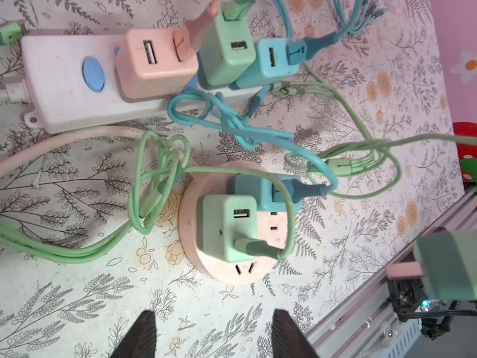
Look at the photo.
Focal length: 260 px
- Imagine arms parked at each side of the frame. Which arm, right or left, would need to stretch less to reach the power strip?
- left
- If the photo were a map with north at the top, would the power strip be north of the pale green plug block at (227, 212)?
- yes
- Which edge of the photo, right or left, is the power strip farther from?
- right
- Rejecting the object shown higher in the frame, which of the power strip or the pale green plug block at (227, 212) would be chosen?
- the pale green plug block
